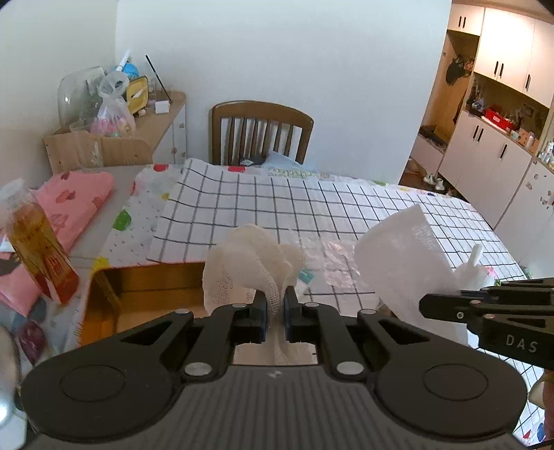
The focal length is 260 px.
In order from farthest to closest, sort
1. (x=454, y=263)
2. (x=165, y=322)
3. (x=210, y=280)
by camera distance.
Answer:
(x=454, y=263) > (x=210, y=280) > (x=165, y=322)

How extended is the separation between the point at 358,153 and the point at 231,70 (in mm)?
801

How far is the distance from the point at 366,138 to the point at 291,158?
0.46 m

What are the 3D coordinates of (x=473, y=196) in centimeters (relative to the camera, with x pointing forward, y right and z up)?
(194.4, 190.1, 32.6)

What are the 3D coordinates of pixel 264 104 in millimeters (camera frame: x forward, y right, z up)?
(1023, -45, 541)

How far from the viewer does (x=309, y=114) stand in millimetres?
1168

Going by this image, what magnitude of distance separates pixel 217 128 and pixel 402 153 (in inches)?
41.61

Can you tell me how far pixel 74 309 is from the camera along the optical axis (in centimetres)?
27.7

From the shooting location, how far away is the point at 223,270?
0.15 m

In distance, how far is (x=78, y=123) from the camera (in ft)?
1.58

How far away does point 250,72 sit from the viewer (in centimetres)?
99.8

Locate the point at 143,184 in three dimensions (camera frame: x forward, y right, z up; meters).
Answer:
(0.497, -0.280, 0.098)

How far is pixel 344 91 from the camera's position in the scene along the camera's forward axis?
1102mm

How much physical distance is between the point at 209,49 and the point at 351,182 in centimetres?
85.4

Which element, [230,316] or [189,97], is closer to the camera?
[230,316]

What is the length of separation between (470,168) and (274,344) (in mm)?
2711

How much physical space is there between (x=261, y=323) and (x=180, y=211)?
15.78 inches

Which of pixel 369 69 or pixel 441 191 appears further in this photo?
pixel 441 191

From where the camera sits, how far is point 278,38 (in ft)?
2.96

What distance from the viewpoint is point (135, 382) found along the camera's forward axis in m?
0.05

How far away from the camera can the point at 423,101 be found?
3.777ft

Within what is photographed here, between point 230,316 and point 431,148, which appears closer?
point 230,316

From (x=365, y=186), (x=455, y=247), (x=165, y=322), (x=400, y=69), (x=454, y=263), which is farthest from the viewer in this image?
(x=400, y=69)
